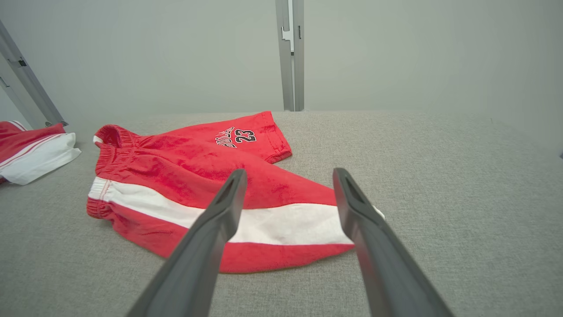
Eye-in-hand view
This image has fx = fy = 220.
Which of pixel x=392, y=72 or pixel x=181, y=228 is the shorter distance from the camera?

pixel x=181, y=228

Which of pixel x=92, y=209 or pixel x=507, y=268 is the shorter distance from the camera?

pixel x=507, y=268

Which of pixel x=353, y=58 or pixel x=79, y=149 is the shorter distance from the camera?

pixel x=79, y=149

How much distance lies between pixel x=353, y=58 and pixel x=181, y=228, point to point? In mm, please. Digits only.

686

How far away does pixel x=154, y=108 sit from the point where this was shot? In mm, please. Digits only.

843

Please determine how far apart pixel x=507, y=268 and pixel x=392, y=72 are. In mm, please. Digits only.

646

